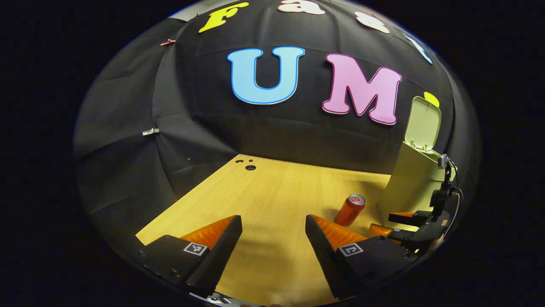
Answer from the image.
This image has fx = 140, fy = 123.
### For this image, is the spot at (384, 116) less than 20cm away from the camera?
no

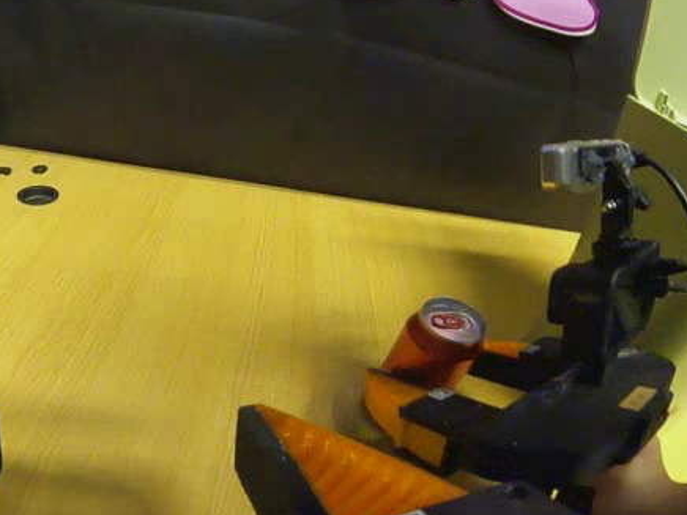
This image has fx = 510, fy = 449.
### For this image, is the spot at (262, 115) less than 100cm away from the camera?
yes

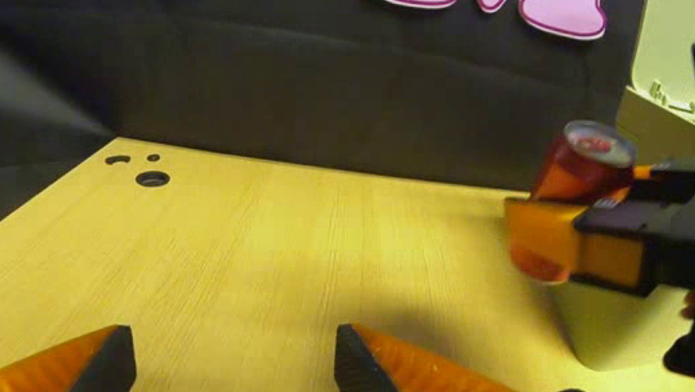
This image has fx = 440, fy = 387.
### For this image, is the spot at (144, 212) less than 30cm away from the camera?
no

